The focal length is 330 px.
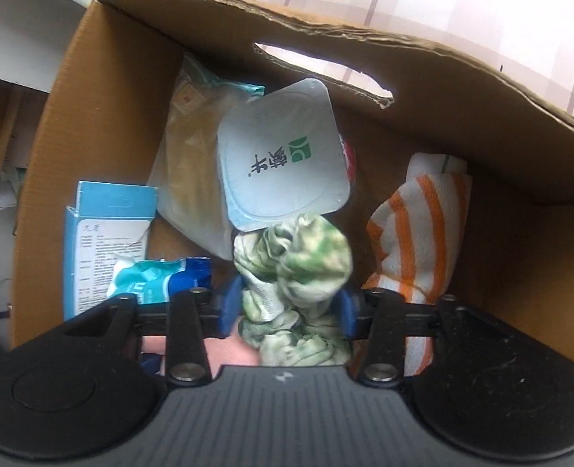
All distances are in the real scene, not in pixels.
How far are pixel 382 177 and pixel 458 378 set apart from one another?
147 millimetres

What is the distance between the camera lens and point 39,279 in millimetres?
179

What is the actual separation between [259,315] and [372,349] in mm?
65

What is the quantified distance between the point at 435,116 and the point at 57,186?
208 mm

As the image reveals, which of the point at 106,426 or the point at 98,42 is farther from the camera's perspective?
the point at 98,42

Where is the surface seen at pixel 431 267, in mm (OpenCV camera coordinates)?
(67, 17, 142)

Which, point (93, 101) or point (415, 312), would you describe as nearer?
point (415, 312)

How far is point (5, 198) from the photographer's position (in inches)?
33.36

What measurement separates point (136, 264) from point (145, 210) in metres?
0.04

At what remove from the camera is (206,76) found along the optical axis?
0.630 ft

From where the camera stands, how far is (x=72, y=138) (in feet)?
0.51

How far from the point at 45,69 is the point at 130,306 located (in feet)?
2.26

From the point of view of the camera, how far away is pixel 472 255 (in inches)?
6.41

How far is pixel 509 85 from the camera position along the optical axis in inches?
2.62

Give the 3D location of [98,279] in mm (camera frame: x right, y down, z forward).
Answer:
(-129, 34, 199)

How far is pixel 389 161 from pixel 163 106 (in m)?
0.15

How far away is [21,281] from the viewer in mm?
167

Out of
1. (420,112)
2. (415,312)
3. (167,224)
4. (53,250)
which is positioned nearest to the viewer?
(415,312)

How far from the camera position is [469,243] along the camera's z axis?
163mm

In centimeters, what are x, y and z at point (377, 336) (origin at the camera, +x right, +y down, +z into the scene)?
(2.1, 2.5, 7.4)

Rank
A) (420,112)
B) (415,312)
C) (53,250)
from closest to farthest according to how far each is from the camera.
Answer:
1. (415,312)
2. (420,112)
3. (53,250)

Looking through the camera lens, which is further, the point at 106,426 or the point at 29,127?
the point at 29,127

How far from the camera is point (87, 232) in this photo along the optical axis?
0.606 ft
